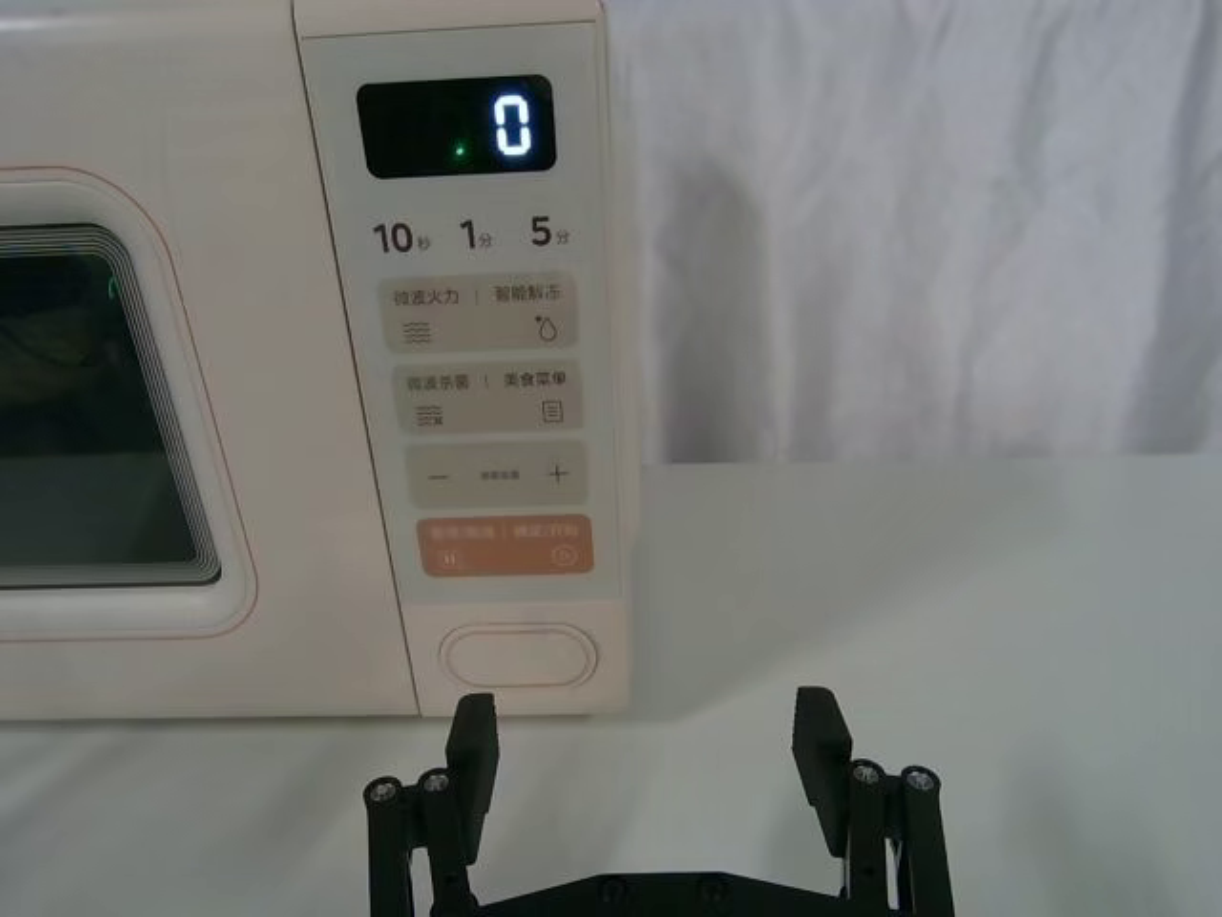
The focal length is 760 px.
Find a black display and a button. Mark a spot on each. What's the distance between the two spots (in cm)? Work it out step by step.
Black display: at (489, 125), depth ≈ 20.1 cm
Button: at (482, 654), depth ≈ 27.3 cm
Difference in the image plane ≈ 16.1 cm
Depth difference = 27.3 - 20.1 = 7.2 cm
Distance = √(difference in the image plane² + depth difference²) = √(16.1² + 7.2²) = 17.6 cm
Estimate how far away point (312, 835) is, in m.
0.254
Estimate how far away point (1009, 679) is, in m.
0.314
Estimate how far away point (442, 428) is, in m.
0.237
